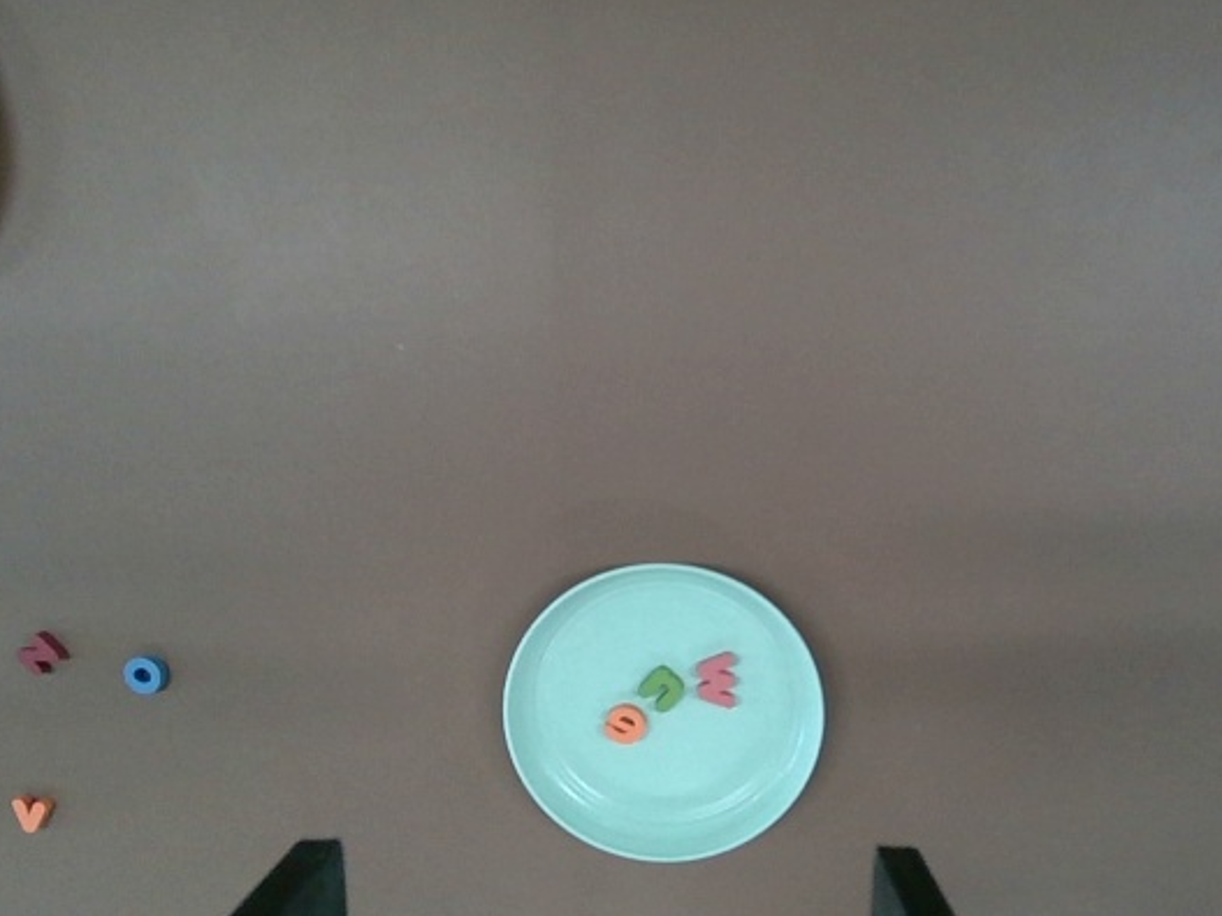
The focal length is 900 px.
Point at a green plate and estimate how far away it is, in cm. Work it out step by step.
Pixel: (694, 801)
Edges: (502, 713), (824, 713)
Size in pixels = 824 − 502 = 322 px
Actual size ≈ 19.9 cm
Distance = focal length × actual size ÷ size in pixels = 900 × 19.9 ÷ 322 = 55.6 cm
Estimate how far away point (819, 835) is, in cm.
59.4
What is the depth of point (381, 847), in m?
0.613
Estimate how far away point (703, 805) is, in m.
0.585
